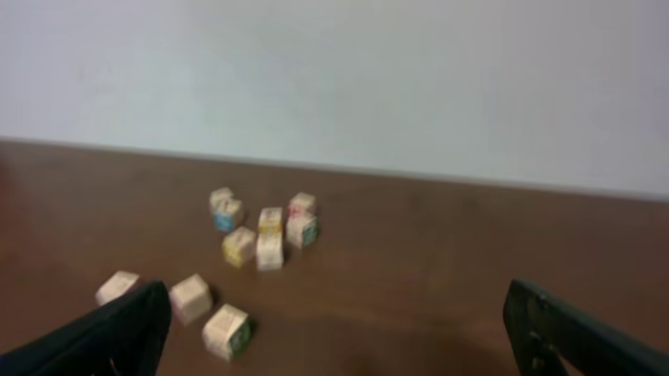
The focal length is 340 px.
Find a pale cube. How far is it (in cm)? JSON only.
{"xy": [189, 292], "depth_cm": 36.0}
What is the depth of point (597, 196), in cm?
56.5
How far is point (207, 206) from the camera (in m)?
0.557
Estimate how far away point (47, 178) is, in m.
0.653
